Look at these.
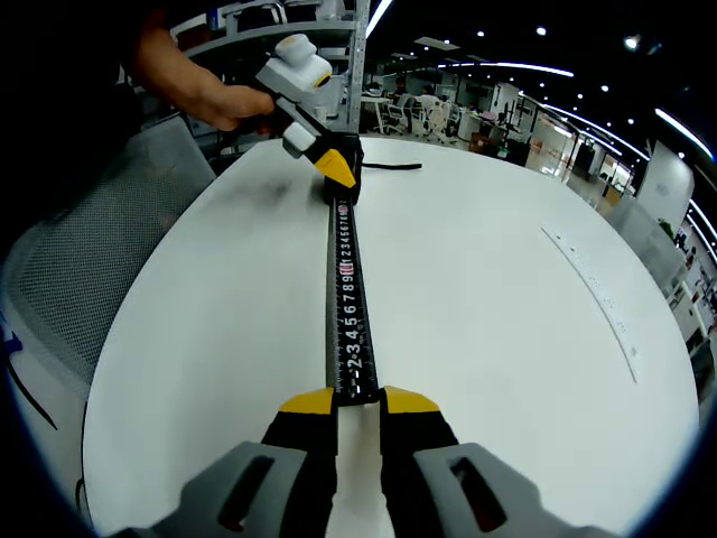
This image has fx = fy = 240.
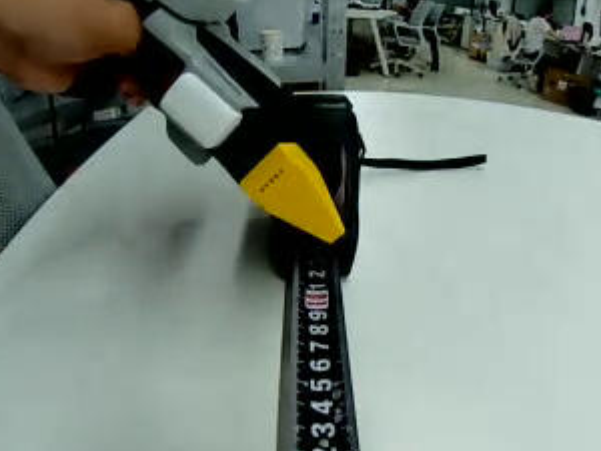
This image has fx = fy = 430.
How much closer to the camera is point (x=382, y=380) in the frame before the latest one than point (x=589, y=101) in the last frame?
3.462 m
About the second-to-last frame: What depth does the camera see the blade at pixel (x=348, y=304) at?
0.166 m
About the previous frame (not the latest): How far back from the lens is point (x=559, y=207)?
0.427 m
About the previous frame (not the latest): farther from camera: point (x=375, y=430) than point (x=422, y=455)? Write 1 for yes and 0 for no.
1
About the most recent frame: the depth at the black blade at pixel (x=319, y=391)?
0.142 m
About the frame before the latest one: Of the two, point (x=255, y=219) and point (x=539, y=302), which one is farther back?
Point (x=255, y=219)
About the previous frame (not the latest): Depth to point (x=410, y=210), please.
0.295 m
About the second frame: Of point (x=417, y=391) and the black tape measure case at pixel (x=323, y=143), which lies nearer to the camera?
Point (x=417, y=391)
